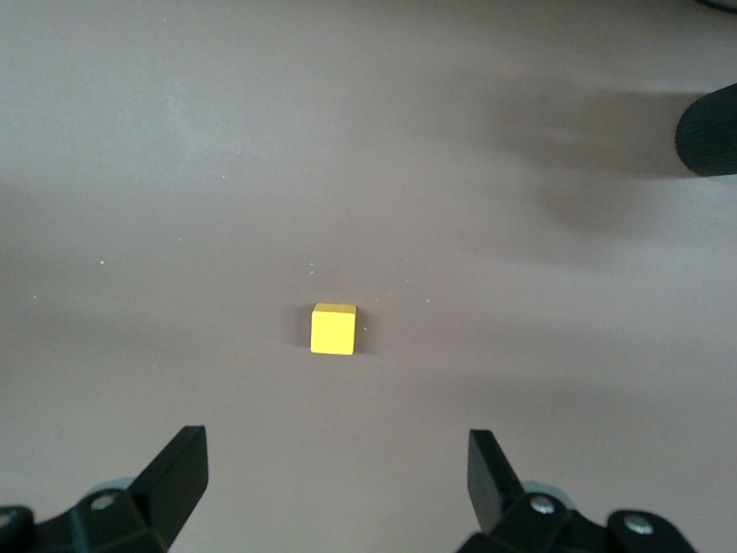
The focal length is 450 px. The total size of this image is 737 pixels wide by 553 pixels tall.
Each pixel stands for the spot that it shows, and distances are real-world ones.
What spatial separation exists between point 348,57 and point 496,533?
0.525 metres

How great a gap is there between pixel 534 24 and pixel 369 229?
0.986 feet

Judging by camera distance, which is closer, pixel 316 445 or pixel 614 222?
pixel 614 222

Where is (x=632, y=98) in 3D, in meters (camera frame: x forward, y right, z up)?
(0.512, 0.303, 0.209)

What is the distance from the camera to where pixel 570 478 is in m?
0.587

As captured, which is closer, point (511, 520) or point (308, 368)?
point (511, 520)

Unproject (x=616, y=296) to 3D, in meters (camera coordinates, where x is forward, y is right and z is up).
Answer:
(0.548, 0.304, -0.023)

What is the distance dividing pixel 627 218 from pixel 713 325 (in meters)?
0.178

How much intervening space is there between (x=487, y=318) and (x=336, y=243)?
0.210m

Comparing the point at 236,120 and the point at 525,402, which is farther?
the point at 525,402

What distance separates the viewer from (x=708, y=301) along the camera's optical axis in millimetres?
546

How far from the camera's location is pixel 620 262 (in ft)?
1.777

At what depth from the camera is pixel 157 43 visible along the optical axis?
518 mm

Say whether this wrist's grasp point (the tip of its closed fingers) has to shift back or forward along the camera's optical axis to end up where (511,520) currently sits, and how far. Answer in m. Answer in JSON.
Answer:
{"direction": "back", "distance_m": 0.063}

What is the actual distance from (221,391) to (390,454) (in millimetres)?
238

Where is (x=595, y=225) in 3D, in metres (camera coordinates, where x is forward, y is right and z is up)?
(0.536, 0.271, 0.064)

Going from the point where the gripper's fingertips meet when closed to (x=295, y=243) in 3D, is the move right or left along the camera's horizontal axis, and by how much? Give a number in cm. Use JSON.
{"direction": "left", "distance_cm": 8.3}

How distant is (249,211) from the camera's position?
1.787 feet

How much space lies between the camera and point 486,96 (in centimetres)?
51.7

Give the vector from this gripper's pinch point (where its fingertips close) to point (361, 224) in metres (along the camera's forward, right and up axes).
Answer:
(0.380, -0.002, 0.126)

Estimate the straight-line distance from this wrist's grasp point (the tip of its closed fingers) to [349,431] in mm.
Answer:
445

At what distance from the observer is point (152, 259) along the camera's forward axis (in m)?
0.557

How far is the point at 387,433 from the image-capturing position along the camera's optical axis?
58.5 cm

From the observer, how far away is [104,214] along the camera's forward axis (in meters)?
0.550

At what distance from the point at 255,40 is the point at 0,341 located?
1.662ft
